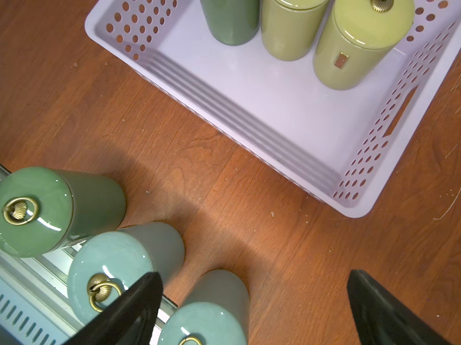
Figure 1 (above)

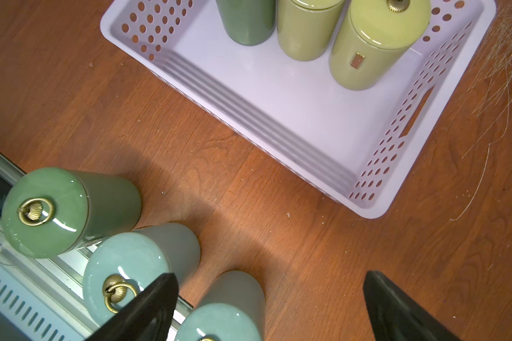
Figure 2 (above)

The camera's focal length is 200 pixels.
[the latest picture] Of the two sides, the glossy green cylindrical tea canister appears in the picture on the left.
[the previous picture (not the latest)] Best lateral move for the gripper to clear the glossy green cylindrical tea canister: right.
